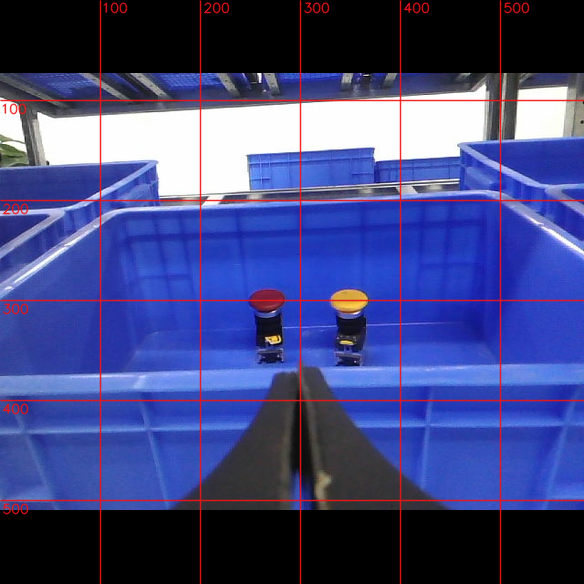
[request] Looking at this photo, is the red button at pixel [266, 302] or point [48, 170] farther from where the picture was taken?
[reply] point [48, 170]
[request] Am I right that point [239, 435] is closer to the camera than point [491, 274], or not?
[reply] yes
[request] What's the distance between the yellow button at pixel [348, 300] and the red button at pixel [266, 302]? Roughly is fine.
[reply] 86 mm
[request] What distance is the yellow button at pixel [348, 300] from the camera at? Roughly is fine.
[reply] 458 mm
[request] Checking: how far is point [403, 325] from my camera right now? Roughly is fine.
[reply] 547 mm
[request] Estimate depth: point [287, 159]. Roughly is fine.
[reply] 1535 mm
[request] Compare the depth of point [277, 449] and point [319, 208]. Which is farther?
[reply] point [319, 208]
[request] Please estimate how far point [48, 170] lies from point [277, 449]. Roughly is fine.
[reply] 909 mm
